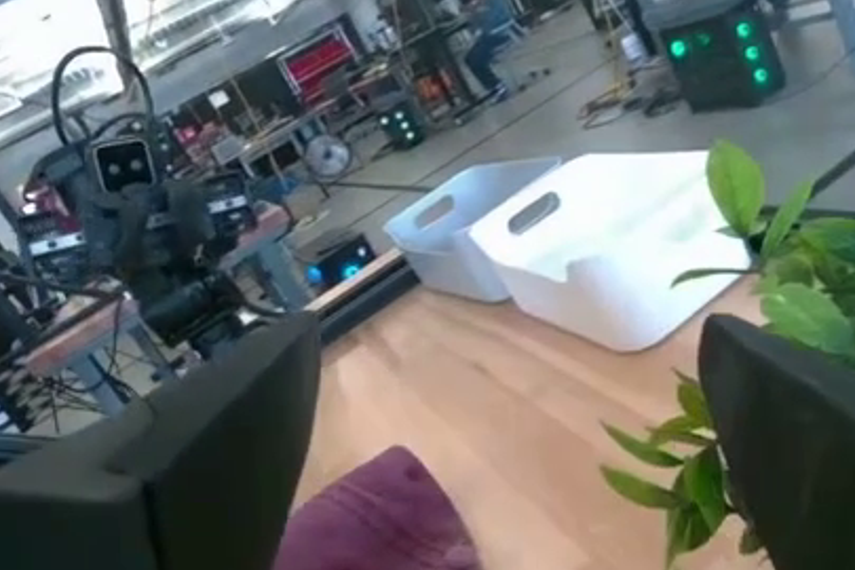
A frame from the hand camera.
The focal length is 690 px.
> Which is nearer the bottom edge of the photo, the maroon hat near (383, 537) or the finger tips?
the maroon hat near (383, 537)
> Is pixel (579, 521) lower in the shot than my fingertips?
yes
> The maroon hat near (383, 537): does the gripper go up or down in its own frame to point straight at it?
down
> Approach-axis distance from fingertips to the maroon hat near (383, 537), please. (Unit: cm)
about 19 cm
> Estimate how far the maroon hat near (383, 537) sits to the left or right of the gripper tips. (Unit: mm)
left 48 mm
